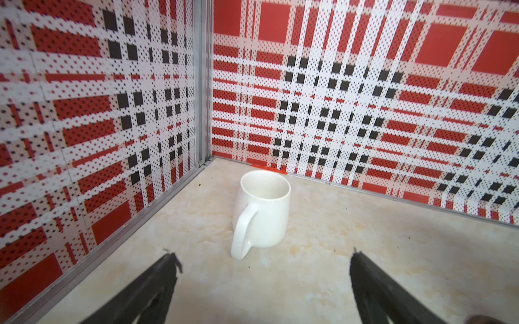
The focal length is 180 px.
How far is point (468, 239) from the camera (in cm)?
37.7
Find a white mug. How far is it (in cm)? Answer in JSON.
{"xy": [262, 208], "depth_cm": 25.1}
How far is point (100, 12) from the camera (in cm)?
23.8
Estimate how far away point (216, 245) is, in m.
0.281
